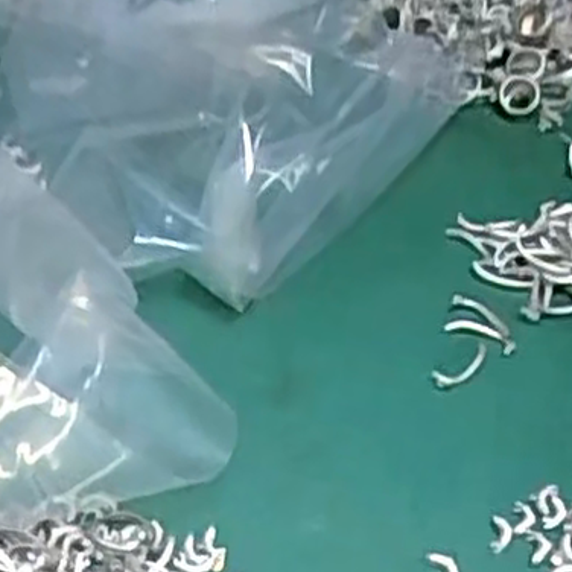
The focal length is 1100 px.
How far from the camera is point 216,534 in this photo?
37.4 cm

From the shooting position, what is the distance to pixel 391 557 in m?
0.37

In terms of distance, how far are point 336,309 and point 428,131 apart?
0.14 m

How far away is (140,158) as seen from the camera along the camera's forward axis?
1.583ft

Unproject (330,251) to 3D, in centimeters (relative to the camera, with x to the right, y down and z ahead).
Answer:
(2.0, -1.5, 50.0)

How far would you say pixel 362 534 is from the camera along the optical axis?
37.8 cm

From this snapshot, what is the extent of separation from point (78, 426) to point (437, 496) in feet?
0.43

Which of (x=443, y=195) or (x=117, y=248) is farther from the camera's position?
(x=443, y=195)

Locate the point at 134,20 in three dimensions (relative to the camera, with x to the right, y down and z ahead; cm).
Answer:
(-8.3, -14.3, 62.0)

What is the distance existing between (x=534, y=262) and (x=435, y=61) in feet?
0.56

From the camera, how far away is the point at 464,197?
0.52 m

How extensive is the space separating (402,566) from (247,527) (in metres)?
0.06

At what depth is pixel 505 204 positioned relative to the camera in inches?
20.45

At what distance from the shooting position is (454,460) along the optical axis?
40.0 cm

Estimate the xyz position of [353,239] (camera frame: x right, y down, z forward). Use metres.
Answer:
(0.031, -0.021, 0.505)

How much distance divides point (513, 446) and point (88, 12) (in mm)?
368

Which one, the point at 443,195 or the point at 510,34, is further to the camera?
the point at 510,34

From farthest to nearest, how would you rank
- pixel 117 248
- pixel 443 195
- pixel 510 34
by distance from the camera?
pixel 510 34 > pixel 443 195 > pixel 117 248

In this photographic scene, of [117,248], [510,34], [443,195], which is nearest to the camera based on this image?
[117,248]

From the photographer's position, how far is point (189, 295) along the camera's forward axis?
1.536 ft

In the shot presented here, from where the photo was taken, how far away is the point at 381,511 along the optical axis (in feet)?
1.26

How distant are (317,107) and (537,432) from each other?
0.20 m
